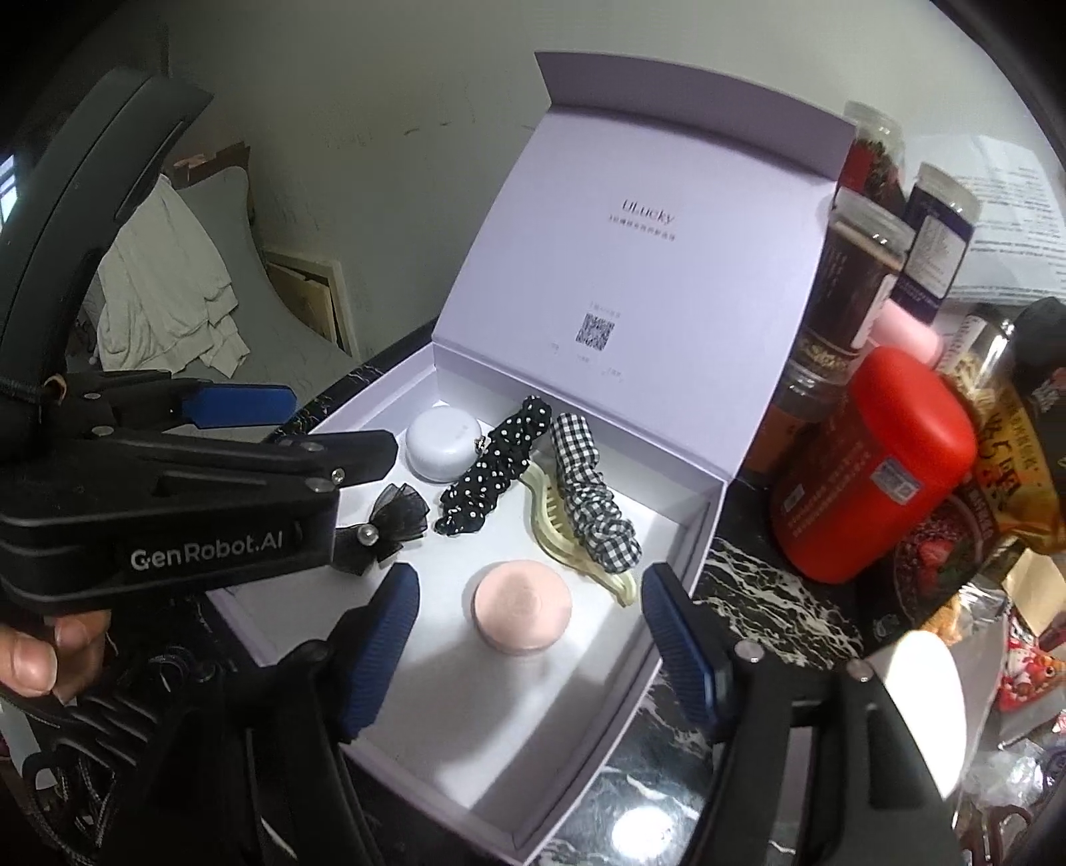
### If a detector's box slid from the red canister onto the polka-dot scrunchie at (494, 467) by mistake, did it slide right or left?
Left.

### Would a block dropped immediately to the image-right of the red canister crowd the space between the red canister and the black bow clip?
No.

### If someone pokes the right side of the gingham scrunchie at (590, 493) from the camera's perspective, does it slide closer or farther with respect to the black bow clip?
Closer.

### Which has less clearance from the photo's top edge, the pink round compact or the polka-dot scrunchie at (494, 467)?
The polka-dot scrunchie.

